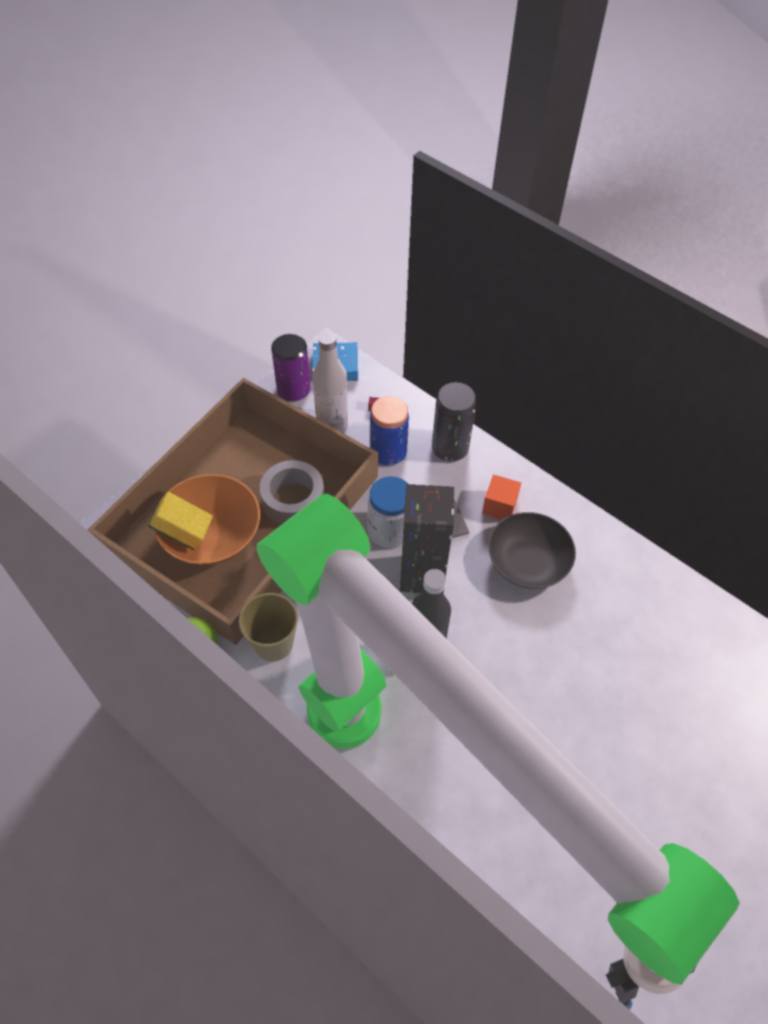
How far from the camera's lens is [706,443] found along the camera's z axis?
1668 mm

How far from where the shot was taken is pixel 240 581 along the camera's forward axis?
1469 mm

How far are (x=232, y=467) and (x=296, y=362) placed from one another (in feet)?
0.729

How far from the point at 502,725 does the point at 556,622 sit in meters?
0.576

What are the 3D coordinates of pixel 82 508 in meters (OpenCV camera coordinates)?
(-0.779, -0.009, 2.278)

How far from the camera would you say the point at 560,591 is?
1471mm

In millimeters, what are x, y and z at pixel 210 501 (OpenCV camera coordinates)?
(-302, -18, 1538)

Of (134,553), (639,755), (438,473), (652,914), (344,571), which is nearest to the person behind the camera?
(652,914)

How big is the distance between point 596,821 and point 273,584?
0.703 meters

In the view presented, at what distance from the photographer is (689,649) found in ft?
4.649

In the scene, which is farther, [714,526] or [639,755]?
[714,526]

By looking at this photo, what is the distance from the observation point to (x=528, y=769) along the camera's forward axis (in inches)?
34.41

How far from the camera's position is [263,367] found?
8.363ft

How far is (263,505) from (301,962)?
2.982 ft

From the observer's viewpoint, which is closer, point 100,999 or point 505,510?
point 505,510

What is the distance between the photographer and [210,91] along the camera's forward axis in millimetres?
3287

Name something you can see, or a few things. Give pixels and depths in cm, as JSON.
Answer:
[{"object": "bowl", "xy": [531, 550], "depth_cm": 150.8}, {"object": "jar", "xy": [386, 511], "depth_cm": 141.8}]

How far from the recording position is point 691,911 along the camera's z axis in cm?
82.1
